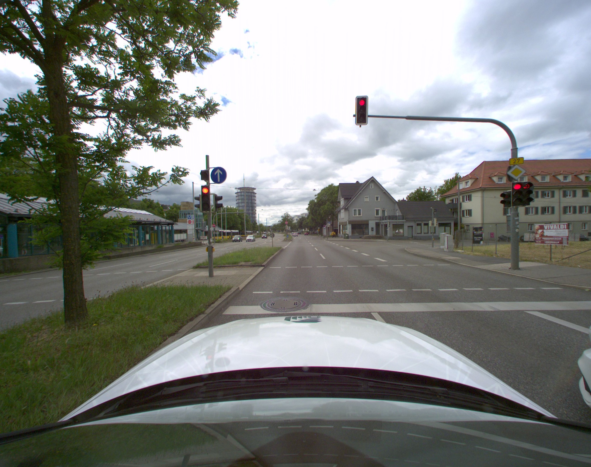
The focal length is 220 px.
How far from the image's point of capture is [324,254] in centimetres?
1502

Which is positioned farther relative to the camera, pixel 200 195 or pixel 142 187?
pixel 200 195

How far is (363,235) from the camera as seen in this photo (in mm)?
43652

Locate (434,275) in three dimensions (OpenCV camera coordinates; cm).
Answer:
(471, 149, 772)

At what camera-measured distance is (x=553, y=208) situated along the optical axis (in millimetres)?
39440

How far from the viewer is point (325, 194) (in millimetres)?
61424

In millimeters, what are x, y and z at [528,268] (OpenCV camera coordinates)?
(8614, 1332, 8321)

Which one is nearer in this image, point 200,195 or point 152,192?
point 152,192

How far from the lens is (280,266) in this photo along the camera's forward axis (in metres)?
10.2

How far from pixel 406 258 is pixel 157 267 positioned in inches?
532

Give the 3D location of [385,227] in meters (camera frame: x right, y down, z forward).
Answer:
(14.38, -0.87, 36.85)

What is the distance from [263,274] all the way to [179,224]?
2255 inches

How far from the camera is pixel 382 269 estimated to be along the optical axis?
907 cm

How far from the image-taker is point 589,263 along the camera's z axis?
8.24 metres

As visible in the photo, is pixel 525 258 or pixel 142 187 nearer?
pixel 142 187

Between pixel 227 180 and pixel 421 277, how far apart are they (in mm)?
7347

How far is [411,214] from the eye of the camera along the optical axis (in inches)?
1590

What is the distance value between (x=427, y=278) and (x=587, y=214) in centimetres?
5750

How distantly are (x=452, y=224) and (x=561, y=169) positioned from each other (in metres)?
24.7

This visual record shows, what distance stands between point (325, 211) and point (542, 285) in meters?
52.8

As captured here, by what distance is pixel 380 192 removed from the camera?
43601 millimetres

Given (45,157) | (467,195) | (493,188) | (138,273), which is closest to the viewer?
(45,157)

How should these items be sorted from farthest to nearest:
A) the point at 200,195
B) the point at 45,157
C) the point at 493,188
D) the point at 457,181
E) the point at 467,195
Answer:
the point at 457,181 > the point at 467,195 > the point at 493,188 > the point at 200,195 > the point at 45,157
